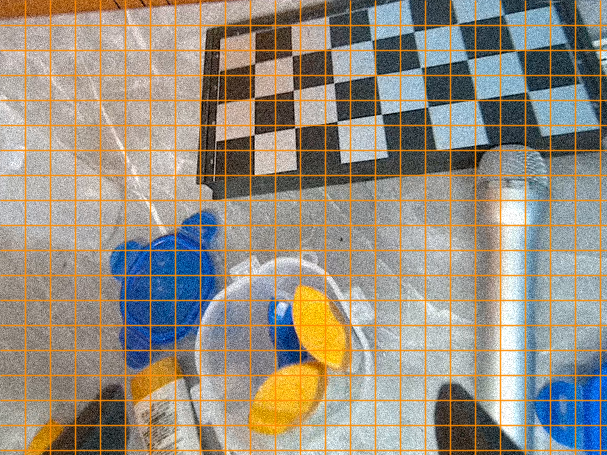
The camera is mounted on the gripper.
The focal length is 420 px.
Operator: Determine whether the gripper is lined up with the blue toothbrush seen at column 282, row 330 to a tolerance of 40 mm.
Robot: No.
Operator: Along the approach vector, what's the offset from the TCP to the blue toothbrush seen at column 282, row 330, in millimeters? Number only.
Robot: 97
